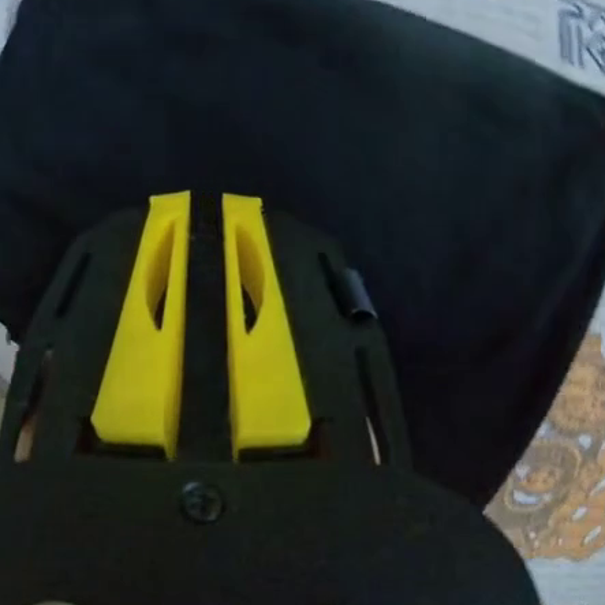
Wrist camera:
greater camera distance (the surface at (332,449), the surface at (485,467)) ... The surface at (485,467)
estimated depth of the surface at (469,104) ... 19.8 centimetres
the surface at (2,60) distance from viewpoint ... 26.2 centimetres
distance camera to the surface at (404,204) ... 21.1 centimetres
sensor-to-surface at (407,179) distance ... 20.9 centimetres
camera range to the surface at (546,299) ... 20.2 centimetres
